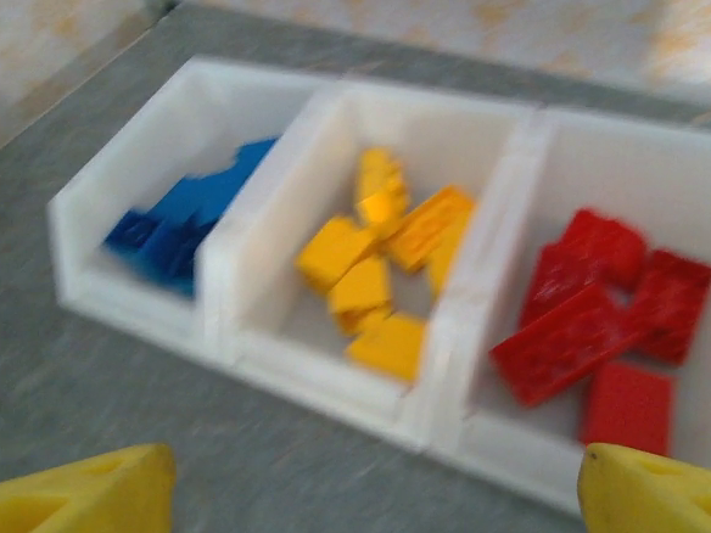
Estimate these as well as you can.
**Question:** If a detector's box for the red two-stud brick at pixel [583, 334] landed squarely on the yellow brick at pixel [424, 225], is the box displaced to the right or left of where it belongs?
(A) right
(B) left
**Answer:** (B) left

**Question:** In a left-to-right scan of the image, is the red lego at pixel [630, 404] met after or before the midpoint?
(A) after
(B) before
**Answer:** (A) after

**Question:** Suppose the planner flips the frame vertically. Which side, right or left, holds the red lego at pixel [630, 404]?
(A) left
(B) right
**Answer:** (B) right

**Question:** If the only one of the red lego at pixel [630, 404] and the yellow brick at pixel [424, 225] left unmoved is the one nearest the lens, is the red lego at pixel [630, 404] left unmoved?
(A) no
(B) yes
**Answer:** (B) yes

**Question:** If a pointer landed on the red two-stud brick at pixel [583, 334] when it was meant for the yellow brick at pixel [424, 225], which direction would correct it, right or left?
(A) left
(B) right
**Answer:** (A) left

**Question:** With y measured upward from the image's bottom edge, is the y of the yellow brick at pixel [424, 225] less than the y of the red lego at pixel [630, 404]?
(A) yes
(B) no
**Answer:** (B) no

